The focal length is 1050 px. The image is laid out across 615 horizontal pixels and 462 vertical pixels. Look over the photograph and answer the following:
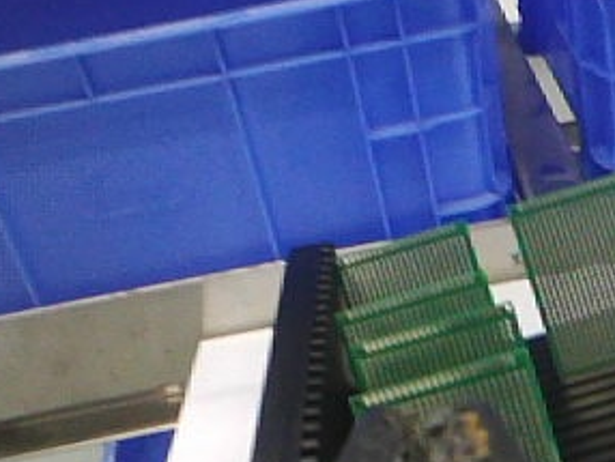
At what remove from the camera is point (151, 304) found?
61.3 centimetres

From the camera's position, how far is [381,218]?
59.6cm

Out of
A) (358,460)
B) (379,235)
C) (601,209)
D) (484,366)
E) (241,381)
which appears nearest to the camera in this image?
(358,460)

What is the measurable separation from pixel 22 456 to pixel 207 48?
0.958 ft

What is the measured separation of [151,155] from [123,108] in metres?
0.030

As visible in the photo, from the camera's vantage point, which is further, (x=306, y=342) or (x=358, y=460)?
(x=306, y=342)

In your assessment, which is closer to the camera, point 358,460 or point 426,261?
point 358,460

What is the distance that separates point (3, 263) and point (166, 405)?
0.421 ft

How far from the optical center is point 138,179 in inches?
22.96

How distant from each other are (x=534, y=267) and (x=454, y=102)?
15.3 centimetres

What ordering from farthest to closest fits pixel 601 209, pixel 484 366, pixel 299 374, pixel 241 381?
pixel 241 381 → pixel 601 209 → pixel 299 374 → pixel 484 366

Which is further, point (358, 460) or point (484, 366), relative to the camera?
point (484, 366)

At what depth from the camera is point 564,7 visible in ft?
1.993

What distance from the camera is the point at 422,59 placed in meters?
0.545

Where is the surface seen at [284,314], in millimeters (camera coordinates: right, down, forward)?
(-9, 32, 411)

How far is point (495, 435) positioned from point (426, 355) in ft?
0.844

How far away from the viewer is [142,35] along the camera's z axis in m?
0.538

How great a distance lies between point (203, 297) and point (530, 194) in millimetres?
197

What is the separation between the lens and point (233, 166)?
579 millimetres

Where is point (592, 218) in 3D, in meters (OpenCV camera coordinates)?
(0.118, -0.005, 0.428)

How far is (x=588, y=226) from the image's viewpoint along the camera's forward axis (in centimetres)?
42.9

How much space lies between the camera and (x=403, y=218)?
0.596 meters

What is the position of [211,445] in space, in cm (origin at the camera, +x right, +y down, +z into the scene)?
(-4.5, 10.2, 50.6)
